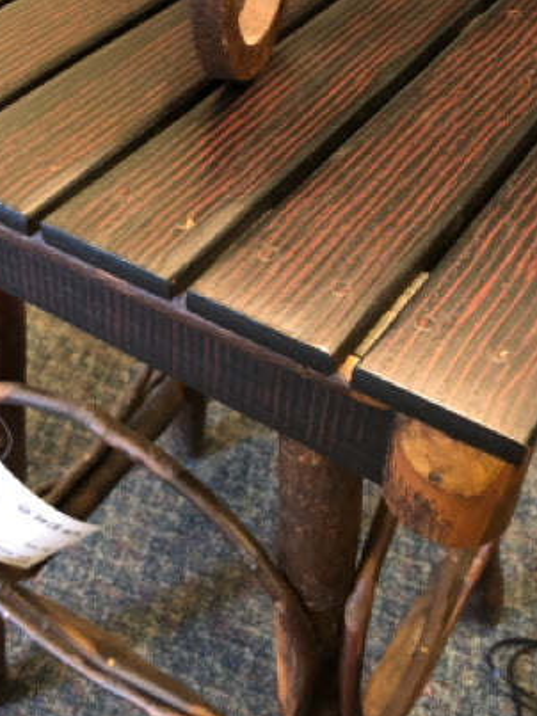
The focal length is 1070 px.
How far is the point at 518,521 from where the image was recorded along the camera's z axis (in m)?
1.29

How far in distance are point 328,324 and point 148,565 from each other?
2.59 ft

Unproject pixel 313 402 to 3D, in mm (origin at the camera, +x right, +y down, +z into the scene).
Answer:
(22, 22, 521)

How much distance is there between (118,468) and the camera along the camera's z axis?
3.22 ft

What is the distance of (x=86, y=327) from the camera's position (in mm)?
593

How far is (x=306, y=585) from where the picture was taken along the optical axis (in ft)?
2.30

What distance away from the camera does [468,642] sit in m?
1.16

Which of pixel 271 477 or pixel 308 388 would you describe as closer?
pixel 308 388

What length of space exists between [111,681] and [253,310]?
1.53 feet

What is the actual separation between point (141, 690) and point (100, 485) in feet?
0.68

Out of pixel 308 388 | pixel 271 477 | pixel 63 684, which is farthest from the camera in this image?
pixel 271 477

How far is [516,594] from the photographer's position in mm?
1207

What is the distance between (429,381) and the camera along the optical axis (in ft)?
1.55

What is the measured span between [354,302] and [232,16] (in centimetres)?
19

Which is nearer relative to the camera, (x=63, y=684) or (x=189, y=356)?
(x=189, y=356)

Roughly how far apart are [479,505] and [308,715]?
322 millimetres

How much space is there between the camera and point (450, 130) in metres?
0.61

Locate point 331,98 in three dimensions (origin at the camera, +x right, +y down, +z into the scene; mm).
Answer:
(37, -151, 632)

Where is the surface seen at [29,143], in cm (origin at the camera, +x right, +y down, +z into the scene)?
(-13, -12, 58)

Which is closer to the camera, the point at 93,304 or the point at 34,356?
the point at 93,304

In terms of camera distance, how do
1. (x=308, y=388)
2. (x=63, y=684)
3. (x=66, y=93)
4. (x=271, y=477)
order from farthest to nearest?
(x=271, y=477) → (x=63, y=684) → (x=66, y=93) → (x=308, y=388)

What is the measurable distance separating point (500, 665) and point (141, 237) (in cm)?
79

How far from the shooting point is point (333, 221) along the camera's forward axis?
1.80ft
